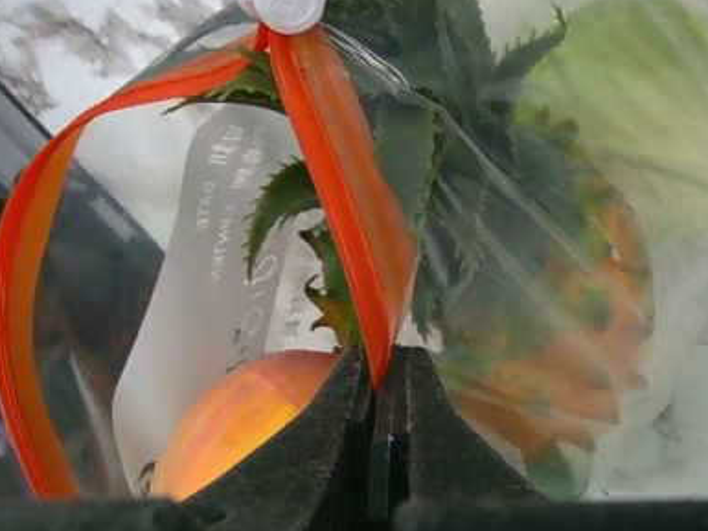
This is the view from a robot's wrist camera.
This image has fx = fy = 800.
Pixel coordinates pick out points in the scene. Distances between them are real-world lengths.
Find the distance between pixel <265, 259> and pixel <265, 13>. A rough figure will do. 7 centimeters
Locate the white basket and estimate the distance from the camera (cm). No white basket in view, so I can't say.
Report the depth value at pixel <376, 315>. A rough figure will do. It's 13 centimeters away.
Point to the orange-red zipper, then give the depth in cm. <346, 184>, 13 centimeters
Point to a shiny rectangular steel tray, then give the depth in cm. I'd need a view that shows the shiny rectangular steel tray, and this one doesn't.
